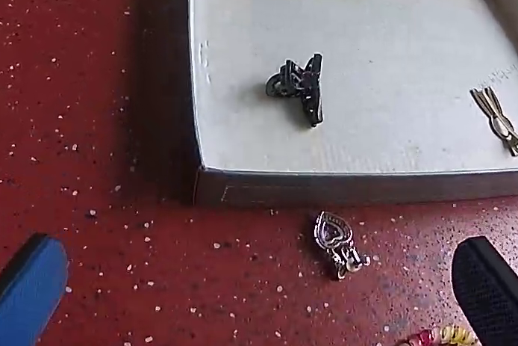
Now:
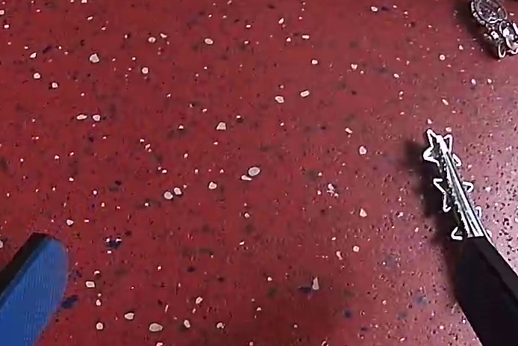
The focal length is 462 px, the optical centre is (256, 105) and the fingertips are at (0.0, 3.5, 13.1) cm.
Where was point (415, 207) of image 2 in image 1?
out of view
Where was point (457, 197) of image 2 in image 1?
out of view
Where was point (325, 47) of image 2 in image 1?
[167, 292]
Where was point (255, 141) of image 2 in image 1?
out of view
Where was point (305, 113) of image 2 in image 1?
out of view
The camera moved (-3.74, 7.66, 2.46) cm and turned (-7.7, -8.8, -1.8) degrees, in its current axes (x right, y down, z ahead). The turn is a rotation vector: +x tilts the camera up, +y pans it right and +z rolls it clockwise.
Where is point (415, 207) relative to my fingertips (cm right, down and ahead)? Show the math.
Same point in image 1: out of view, so can't triangulate
Depth by eye ≈ 14.6 cm
Right of the camera ≈ 5.3 cm
Down from the camera ≈ 3.4 cm
From the fingertips = (right, down, depth) - fingertips = (5.3, 3.4, 14.6) - (0.0, 3.5, 13.1) = (5.3, -0.1, 1.5) cm
Between the fingers? no
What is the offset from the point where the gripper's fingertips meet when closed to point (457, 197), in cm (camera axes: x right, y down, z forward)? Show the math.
Same point in image 1: out of view, so can't triangulate
Depth by eye ≈ 14.2 cm
Right of the camera ≈ 6.7 cm
Down from the camera ≈ 3.1 cm
From the fingertips = (right, down, depth) - fingertips = (6.7, 3.1, 14.2) - (0.0, 3.5, 13.1) = (6.7, -0.4, 1.1) cm
Between the fingers? no
